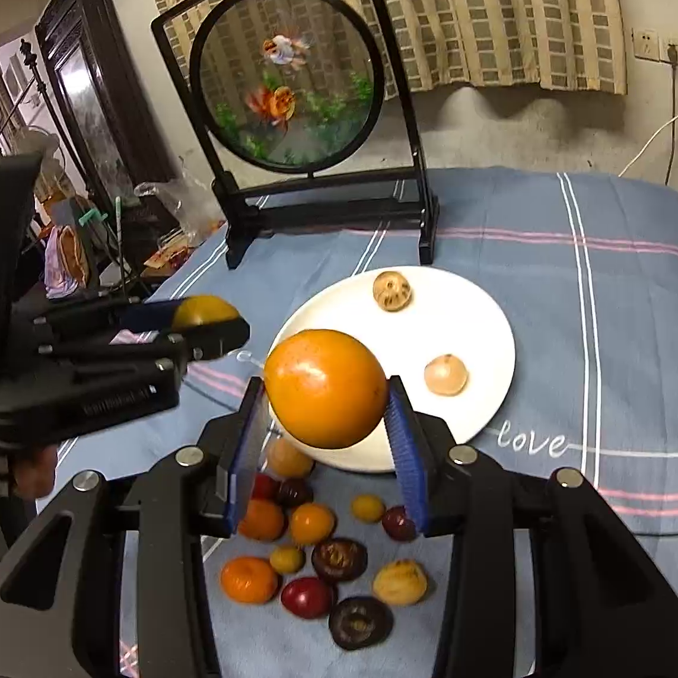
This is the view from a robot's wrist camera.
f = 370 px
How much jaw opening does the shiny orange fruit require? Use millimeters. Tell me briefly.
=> Something like 35 mm.
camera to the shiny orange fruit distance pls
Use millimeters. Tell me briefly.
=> I'd estimate 99 mm.
